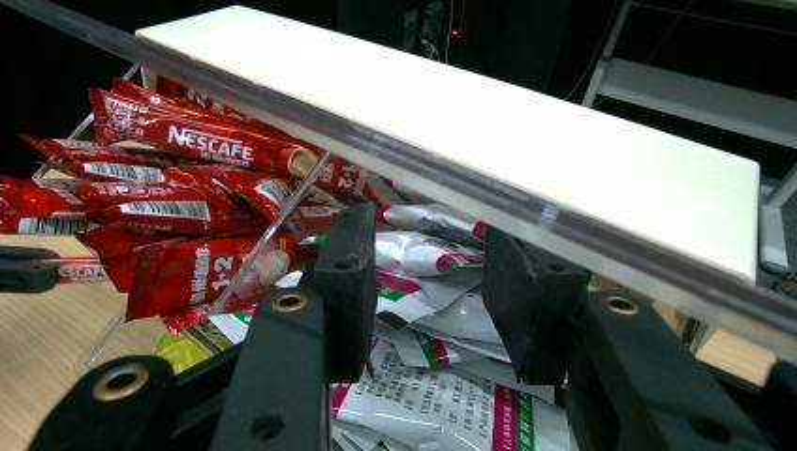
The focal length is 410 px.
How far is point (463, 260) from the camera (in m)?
0.133
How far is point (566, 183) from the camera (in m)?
0.126
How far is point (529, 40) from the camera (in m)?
1.483
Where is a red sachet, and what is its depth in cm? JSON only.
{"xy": [209, 139], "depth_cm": 18.7}
